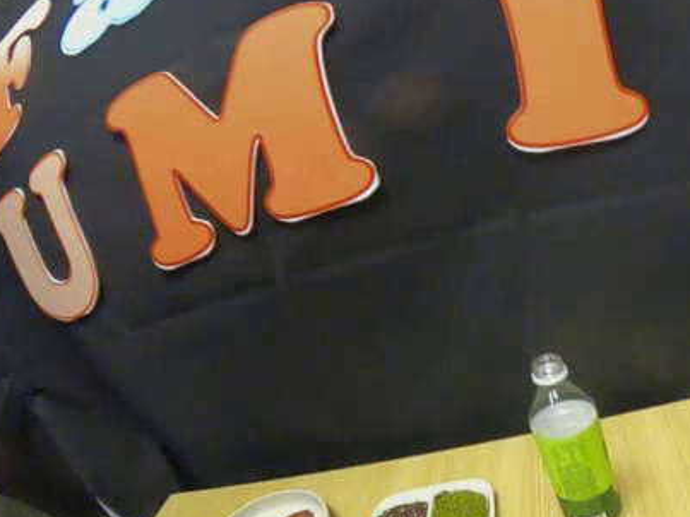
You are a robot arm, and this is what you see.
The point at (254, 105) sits 69.0cm from the camera.
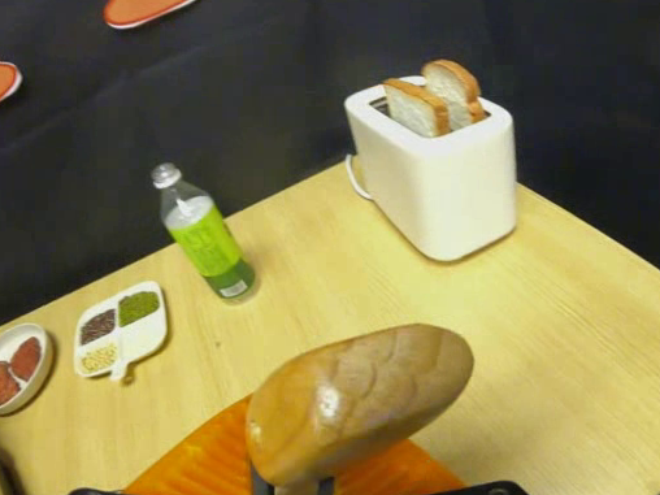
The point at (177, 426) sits 40.2cm from the camera.
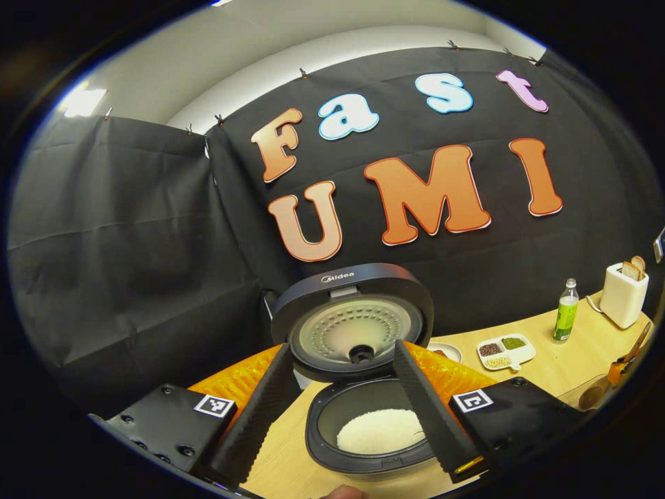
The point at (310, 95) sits 75.2cm from the camera.
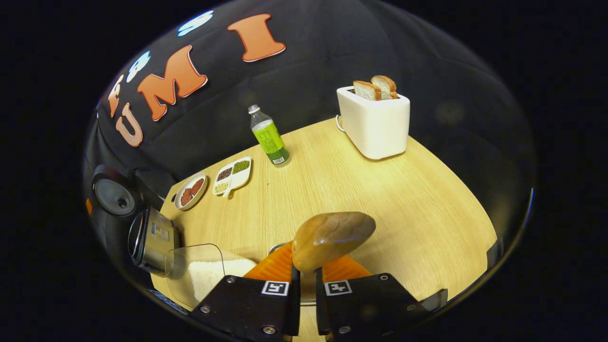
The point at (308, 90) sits 52.1cm from the camera.
